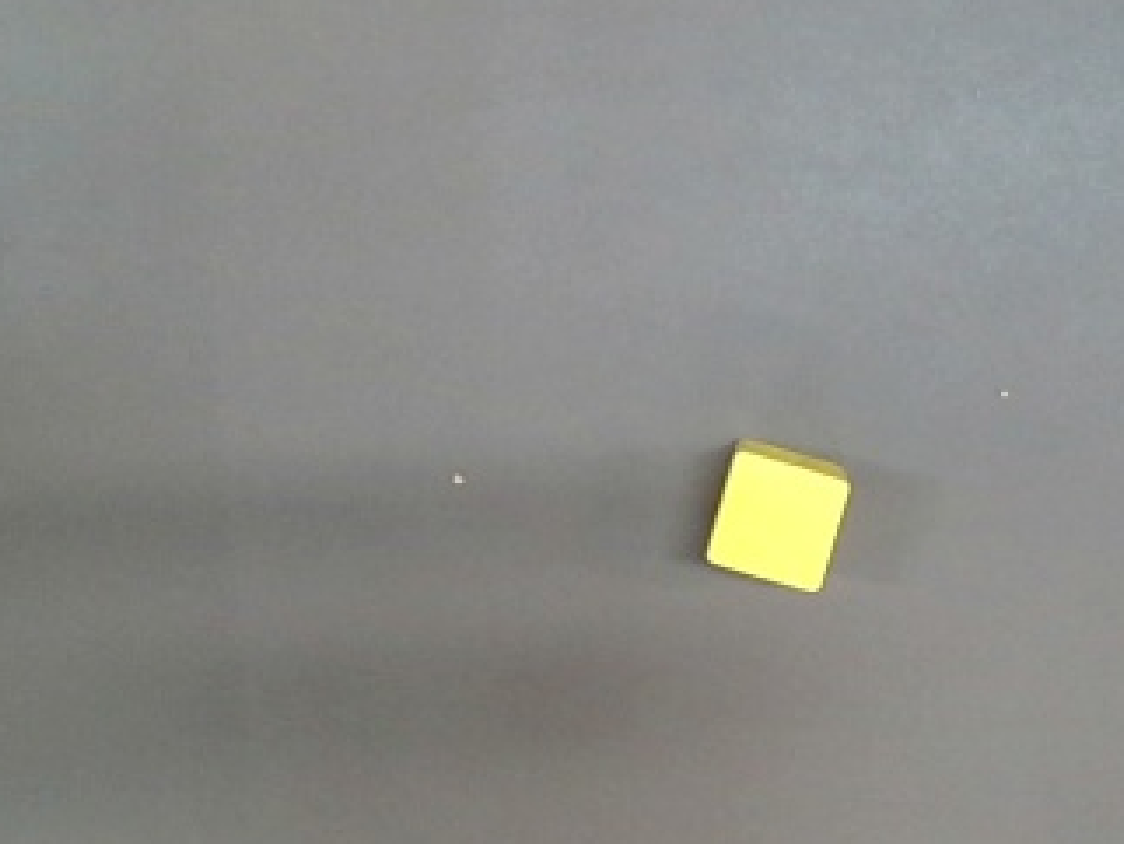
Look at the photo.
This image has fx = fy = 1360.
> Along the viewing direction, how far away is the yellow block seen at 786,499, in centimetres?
55.7 centimetres from the camera.
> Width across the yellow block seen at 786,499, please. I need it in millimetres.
47 millimetres
